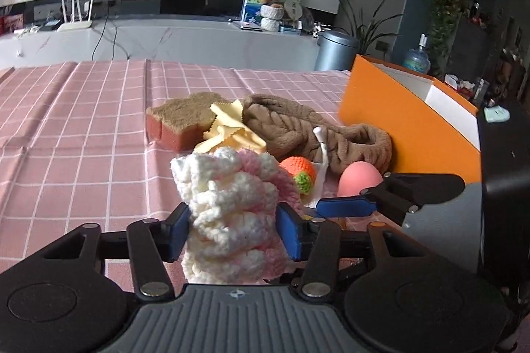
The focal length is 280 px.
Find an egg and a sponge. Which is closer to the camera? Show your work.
Egg: at (358, 180), depth ≈ 25.6 cm
Sponge: at (183, 119), depth ≈ 30.8 cm
Comparison: 25.6 < 30.8
Closer to the camera: egg
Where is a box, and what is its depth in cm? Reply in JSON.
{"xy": [401, 126], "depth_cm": 30.3}
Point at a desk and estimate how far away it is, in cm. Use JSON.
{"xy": [51, 133], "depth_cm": 30.5}
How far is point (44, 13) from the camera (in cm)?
121.5
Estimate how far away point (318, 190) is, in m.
0.283
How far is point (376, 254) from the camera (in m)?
0.071
